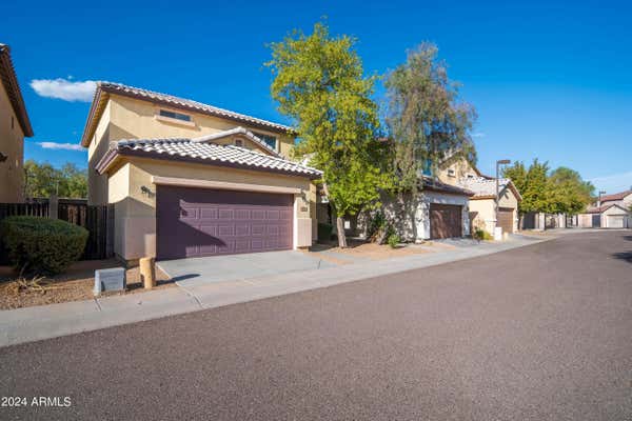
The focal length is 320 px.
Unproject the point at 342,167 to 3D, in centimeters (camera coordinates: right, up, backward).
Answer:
(133, 212, -1575)

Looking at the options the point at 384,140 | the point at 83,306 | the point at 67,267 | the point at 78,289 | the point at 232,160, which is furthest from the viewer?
the point at 384,140

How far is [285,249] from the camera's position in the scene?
13.8m

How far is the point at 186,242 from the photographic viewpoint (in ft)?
36.2

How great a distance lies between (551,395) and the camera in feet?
10.6

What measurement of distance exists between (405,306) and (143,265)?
240 inches

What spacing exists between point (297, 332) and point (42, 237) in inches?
286

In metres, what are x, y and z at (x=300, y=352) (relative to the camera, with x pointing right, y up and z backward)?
(-0.20, -1.88, -4.21)

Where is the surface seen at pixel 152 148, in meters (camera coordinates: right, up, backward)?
(-5.33, 2.00, -10.32)

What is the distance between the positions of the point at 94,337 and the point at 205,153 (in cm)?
846

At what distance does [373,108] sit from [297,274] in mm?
9459

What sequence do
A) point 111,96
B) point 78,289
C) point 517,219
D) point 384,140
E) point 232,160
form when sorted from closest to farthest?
point 78,289, point 232,160, point 111,96, point 384,140, point 517,219

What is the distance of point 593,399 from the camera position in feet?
10.3

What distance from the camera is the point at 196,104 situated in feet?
57.0

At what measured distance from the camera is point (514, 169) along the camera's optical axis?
35719mm

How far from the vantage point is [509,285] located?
27.7 ft

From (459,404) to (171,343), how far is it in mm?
3696

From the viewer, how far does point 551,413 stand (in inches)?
115

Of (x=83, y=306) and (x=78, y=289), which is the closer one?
(x=83, y=306)

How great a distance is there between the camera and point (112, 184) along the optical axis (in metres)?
12.5

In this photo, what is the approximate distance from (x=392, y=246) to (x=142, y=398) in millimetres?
14914

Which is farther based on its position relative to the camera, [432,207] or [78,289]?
[432,207]

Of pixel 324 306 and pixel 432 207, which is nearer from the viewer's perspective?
pixel 324 306
